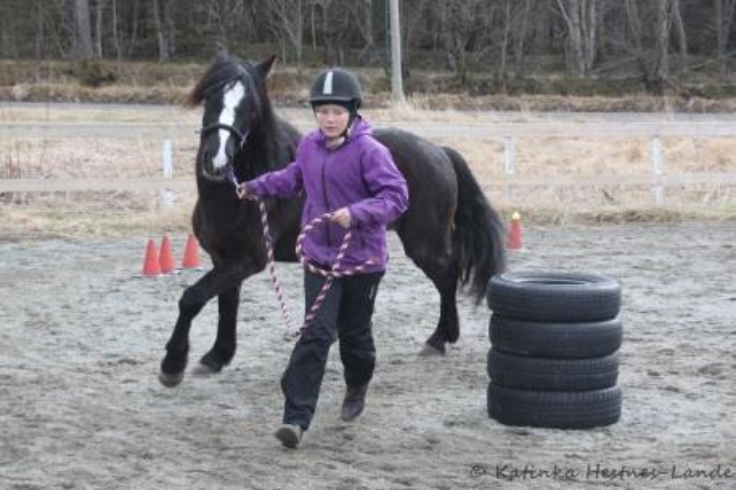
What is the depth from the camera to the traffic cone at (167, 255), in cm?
1073.4
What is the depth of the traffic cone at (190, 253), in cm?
1101.6
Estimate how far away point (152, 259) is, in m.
10.570
